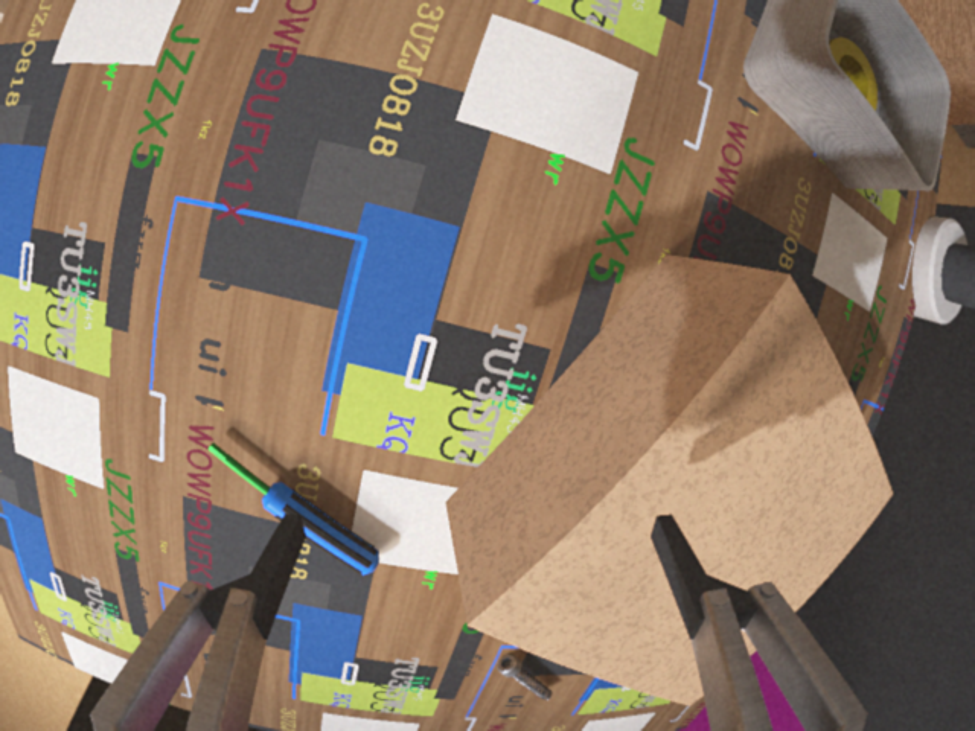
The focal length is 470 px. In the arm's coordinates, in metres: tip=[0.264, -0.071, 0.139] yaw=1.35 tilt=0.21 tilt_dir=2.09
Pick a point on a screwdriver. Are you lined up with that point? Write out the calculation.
Screwdriver: at (313, 517)
Where the gripper would land: (445, 405)
Error right in the image: about -0.070 m
Error up in the image: about -0.052 m
Image right, in the arm's axes = (cos(yaw), sin(yaw)) = (cos(1.35), sin(1.35)) = (0.219, 0.976)
Image up, in the arm's axes = (-sin(yaw), cos(yaw)) = (-0.976, 0.219)
Move = error right * image right + error up * image up = -0.070 * (0.219, 0.976) + (-0.052) * (-0.976, 0.219) = (0.035, -0.080) m
New position = tip + move = (0.264, -0.071) + (0.035, -0.080) = (0.299, -0.151) m
Length of the move = sqrt(0.035^2 + (-0.080)^2) = 0.087 m
Lined up (within 0.02 m)? 0.087 >= 0.02, so no
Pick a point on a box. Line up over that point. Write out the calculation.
Box: at (686, 439)
Where the gripper would land: (445, 405)
Error right in the image: about 0.072 m
Error up in the image: about 0.017 m, ignoring height (the point only appears below the landing spot because of the viewpoint)
Image right, in the arm's axes = (cos(yaw), sin(yaw)) = (cos(1.35), sin(1.35)) = (0.219, 0.976)
Image up, in the arm's axes = (-sin(yaw), cos(yaw)) = (-0.976, 0.219)
Move = error right * image right + error up * image up = 0.072 * (0.219, 0.976) + 0.017 * (-0.976, 0.219) = (-0.001, 0.074) m
New position = tip + move = (0.264, -0.071) + (-0.001, 0.074) = (0.263, 0.003) m
Length of the move = sqrt((-0.001)^2 + 0.074^2) = 0.074 m
Lined up before moving (within 0.02 m)? 0.074 >= 0.02, so no
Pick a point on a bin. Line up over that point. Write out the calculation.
Bin: at (835, 105)
Where the gripper would land: (445, 405)
Error right in the image: about 0.194 m
Error up in the image: about 0.164 m
Image right, in the arm's axes = (cos(yaw), sin(yaw)) = (cos(1.35), sin(1.35)) = (0.219, 0.976)
Image up, in the arm's axes = (-sin(yaw), cos(yaw)) = (-0.976, 0.219)
Move = error right * image right + error up * image up = 0.194 * (0.219, 0.976) + 0.164 * (-0.976, 0.219) = (-0.118, 0.225) m
New position = tip + move = (0.264, -0.071) + (-0.118, 0.225) = (0.146, 0.154) m
Length of the move = sqrt((-0.118)^2 + 0.225^2) = 0.254 m
Lined up before moving (within 0.02 m)? 0.254 >= 0.02, so no
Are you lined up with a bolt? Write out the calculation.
Bolt: at (514, 667)
Where the gripper would land: (445, 405)
Error right in the image: about 0.036 m
Error up in the image: about -0.189 m
Image right, in the arm's axes = (cos(yaw), sin(yaw)) = (cos(1.35), sin(1.35)) = (0.219, 0.976)
Image up, in the arm's axes = (-sin(yaw), cos(yaw)) = (-0.976, 0.219)
Move = error right * image right + error up * image up = 0.036 * (0.219, 0.976) + (-0.189) * (-0.976, 0.219) = (0.192, -0.006) m
New position = tip + move = (0.264, -0.071) + (0.192, -0.006) = (0.456, -0.077) m
Length of the move = sqrt(0.192^2 + (-0.006)^2) = 0.192 m
Lined up (within 0.02 m)? 0.192 >= 0.02, so no
